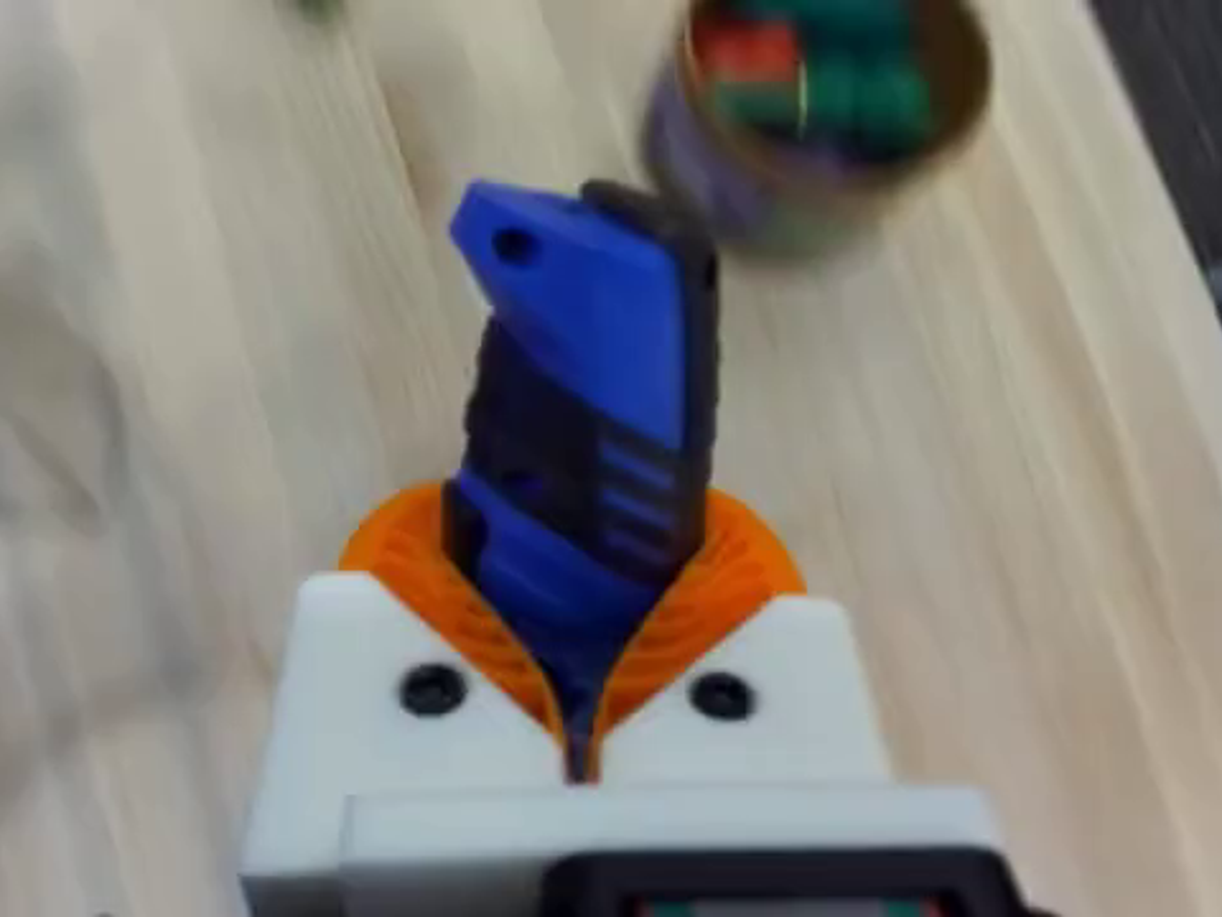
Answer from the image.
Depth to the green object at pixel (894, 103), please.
roughly 0.408 meters
